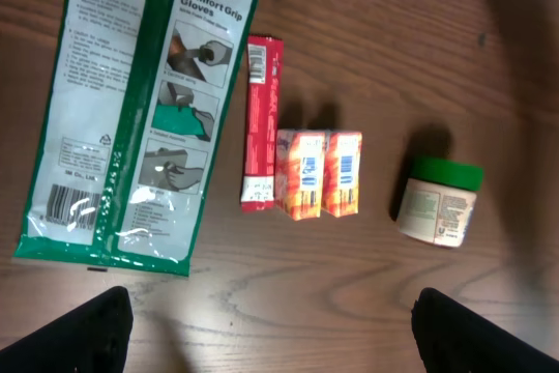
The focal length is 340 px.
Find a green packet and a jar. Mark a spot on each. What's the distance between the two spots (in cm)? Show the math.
Green packet: at (148, 57), depth ≈ 26.0 cm
Jar: at (443, 187), depth ≈ 32.2 cm
Gap across the image ≈ 28.0 cm
Depth gap = 32.2 − 26.0 = 6.2 cm
Total distance = √(gap across the image² + depth gap²) = √(28.0² + 6.2²) = 28.7 cm
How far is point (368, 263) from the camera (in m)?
0.383
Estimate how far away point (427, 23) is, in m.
0.345
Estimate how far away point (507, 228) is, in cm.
44.0
